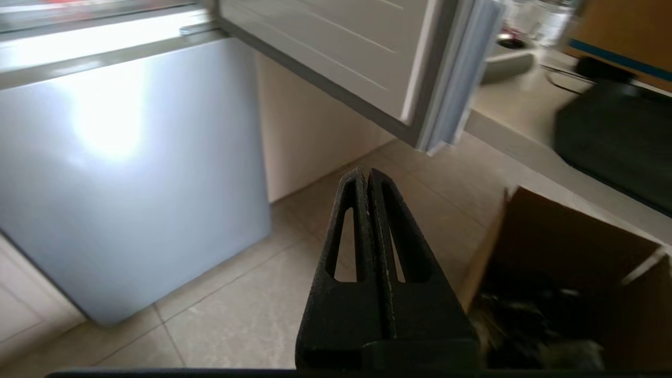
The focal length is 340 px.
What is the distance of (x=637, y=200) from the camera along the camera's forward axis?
1.375ft

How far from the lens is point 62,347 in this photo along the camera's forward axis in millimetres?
1045

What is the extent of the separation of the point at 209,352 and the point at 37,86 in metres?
0.85

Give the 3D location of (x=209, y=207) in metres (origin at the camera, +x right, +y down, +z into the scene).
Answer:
(-0.407, 0.058, 1.066)

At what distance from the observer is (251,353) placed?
1.08 meters

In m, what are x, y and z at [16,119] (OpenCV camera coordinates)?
(-0.593, -0.127, 0.618)

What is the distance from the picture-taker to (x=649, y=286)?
3.377ft

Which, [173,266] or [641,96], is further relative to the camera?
[173,266]

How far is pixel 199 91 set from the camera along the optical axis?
0.83 metres

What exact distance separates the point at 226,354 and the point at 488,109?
103.0cm

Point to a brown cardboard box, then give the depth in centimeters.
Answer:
(572,251), 113.5 centimeters

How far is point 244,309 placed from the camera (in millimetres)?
1178

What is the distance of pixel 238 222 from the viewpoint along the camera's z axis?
1197 millimetres

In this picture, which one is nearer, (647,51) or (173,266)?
(647,51)

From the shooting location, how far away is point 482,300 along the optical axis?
1238mm

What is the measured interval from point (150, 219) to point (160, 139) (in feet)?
0.82

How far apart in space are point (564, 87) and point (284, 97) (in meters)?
0.79
